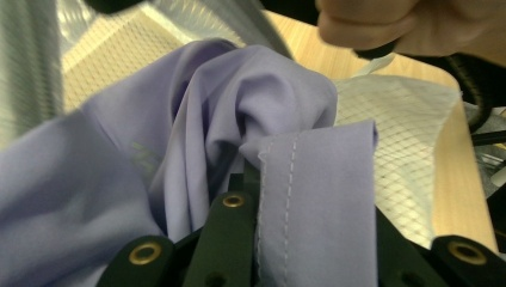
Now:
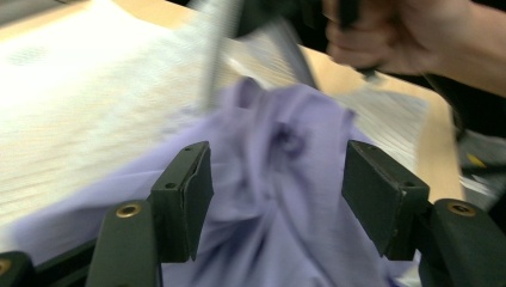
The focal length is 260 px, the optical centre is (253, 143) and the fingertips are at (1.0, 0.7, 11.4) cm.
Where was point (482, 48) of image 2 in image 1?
out of view
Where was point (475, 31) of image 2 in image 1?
out of view
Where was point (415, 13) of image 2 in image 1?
out of view
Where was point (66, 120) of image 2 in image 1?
out of view
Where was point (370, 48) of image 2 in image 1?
[382, 19]
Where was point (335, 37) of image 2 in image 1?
[327, 3]
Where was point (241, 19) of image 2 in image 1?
out of view
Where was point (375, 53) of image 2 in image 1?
[388, 24]
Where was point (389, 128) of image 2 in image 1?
[399, 127]
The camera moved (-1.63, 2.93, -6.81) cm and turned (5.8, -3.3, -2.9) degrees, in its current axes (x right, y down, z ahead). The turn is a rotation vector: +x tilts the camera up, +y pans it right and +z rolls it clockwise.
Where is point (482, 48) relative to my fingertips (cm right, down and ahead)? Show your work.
In image 1: out of view, so can't triangulate
Depth: about 19.7 cm
Right of the camera: about 17.6 cm
Down from the camera: about -7.3 cm
Offset = (right, down, depth) - fingertips = (17.6, -7.3, 19.7) - (1.0, 0.7, 11.4) = (16.6, -8.0, 8.3) cm
Is that point where the fingertips would close? no
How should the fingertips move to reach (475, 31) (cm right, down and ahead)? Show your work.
In image 1: out of view, so can't triangulate
Depth: about 18.7 cm
Right of the camera: about 16.2 cm
Down from the camera: about -8.1 cm
Offset = (right, down, depth) - fingertips = (16.2, -8.1, 18.7) - (1.0, 0.7, 11.4) = (15.2, -8.8, 7.3) cm
Is that point where the fingertips would close? no
